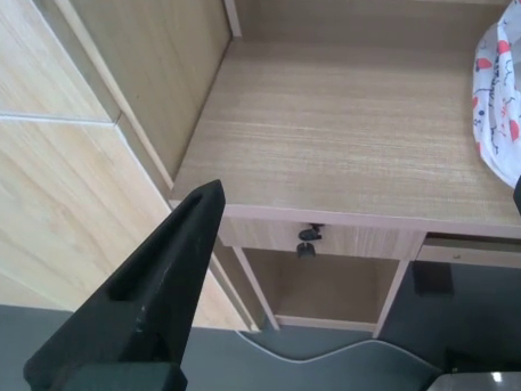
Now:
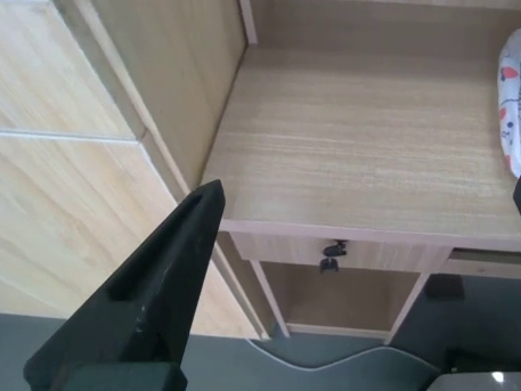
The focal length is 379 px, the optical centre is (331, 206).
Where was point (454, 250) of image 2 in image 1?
[427, 234]
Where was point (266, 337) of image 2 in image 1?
[255, 330]
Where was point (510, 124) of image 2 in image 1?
[481, 112]
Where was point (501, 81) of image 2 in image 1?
[475, 72]
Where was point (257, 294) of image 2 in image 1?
[244, 284]
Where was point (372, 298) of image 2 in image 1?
[360, 290]
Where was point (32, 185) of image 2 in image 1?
[16, 168]
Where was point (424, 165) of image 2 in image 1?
[398, 152]
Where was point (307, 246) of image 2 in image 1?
[283, 231]
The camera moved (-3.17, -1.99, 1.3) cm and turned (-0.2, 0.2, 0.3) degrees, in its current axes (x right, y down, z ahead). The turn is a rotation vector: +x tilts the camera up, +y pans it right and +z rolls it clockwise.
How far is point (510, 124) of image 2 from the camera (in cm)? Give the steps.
In image 1: (481, 112)
Lens distortion: small
Corrected for the turn = (481, 112) rotated by (0.2, -0.2, -0.3) degrees = (479, 110)
Parallax in x = 479 - 510 = -31 px
Pixels from centre = 479 - 331 = 148 px
Depth = (focal length * move right - pixels from centre * move ahead) / parallax = (379 * (-3.17) - 148 * 1.3) / (-31) = (-1201.43 - 192.4) / (-31) = -1393.83 / (-31) = 45.0 cm
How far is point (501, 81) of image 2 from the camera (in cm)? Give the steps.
In image 1: (475, 72)
Lens distortion: small
Corrected for the turn = (475, 72) rotated by (0.2, -0.2, -0.3) degrees = (473, 70)
Parallax in x = 473 - 501 = -28 px
Pixels from centre = 473 - 331 = 142 px
Depth = (focal length * move right - pixels from centre * move ahead) / parallax = (379 * (-3.17) - 142 * 1.3) / (-28) = (-1201.43 - 184.6) / (-28) = -1386.03 / (-28) = 49.5 cm
